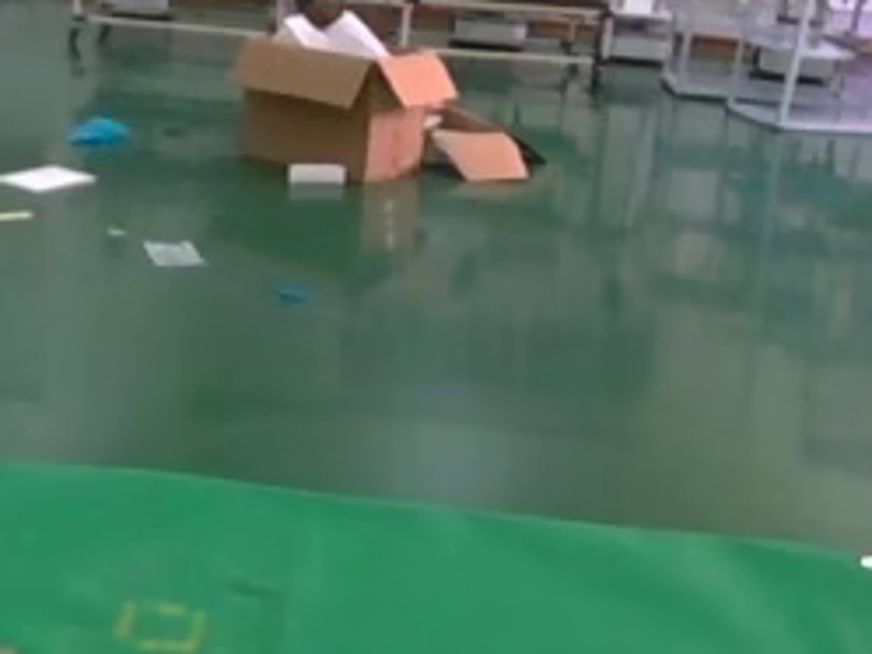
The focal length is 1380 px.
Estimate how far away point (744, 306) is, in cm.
362.6
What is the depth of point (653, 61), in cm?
623.6
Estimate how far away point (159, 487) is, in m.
0.779
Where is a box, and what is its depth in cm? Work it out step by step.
Location: (316, 106)
Endpoints: (243, 100), (424, 120)
Span in the image = √((424 − 243)² + (120 − 100)²) = 182 px
Actual span ≈ 58.3 cm
Distance = focal length × actual span ÷ span in the image = 1380 × 58.3 ÷ 182 = 442.1 cm
